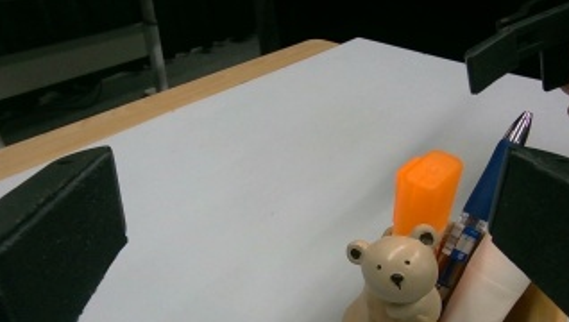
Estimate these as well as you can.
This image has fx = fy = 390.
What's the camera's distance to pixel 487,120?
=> 45.1 centimeters
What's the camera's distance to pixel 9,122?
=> 173.9 centimeters
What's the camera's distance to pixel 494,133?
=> 42.5 centimeters
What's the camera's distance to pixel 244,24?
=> 271.3 centimeters
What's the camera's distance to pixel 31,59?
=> 147.1 centimeters
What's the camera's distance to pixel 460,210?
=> 31.9 centimeters
